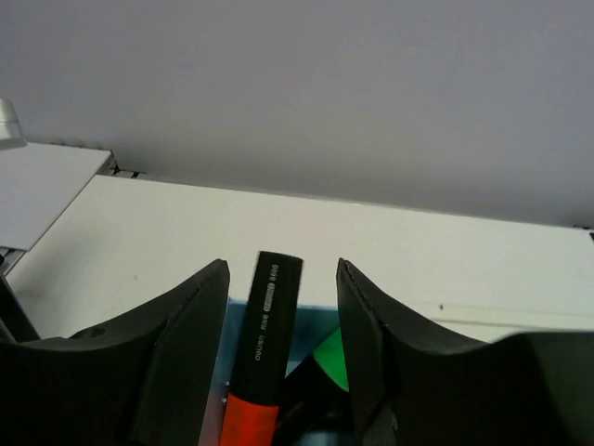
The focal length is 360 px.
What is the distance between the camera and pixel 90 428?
0.188 ft

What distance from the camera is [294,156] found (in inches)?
19.58

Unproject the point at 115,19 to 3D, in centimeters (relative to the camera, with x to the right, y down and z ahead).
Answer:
(-20.3, -23.3, 40.1)

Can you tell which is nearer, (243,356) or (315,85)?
(243,356)

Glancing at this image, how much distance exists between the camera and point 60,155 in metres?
0.52

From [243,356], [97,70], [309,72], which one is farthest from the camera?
[97,70]

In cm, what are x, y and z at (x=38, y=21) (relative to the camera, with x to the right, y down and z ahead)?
(-29.8, -23.8, 41.4)

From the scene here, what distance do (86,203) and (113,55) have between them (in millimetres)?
184

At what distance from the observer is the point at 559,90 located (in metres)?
0.39

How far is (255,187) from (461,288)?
1.015 feet

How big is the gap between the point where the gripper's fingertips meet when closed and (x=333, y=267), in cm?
26.1

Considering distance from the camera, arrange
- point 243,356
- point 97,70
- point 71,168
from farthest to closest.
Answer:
point 71,168 → point 97,70 → point 243,356

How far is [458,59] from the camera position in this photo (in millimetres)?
381

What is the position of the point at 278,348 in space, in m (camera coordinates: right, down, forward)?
(-0.009, 0.056, 0.168)

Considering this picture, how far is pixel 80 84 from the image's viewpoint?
46.3cm

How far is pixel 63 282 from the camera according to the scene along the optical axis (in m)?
0.38

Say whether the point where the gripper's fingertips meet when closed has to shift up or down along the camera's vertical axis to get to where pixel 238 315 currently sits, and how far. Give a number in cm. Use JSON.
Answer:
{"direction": "down", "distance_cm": 2.9}

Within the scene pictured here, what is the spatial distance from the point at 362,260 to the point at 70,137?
45.7cm

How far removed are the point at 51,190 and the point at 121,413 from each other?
0.51 metres

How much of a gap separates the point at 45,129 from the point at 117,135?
0.11 m

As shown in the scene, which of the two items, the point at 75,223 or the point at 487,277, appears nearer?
the point at 487,277

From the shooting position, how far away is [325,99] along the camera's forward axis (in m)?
0.43

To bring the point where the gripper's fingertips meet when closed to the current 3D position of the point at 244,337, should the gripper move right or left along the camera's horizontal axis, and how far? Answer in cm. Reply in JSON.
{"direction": "left", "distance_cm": 1.8}

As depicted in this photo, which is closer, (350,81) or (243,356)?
(243,356)

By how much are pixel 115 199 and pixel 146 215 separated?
5.5cm

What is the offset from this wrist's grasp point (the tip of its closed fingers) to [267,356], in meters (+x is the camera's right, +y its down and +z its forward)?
(-0.007, 0.042, 0.017)

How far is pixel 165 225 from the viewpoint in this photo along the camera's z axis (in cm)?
44.0
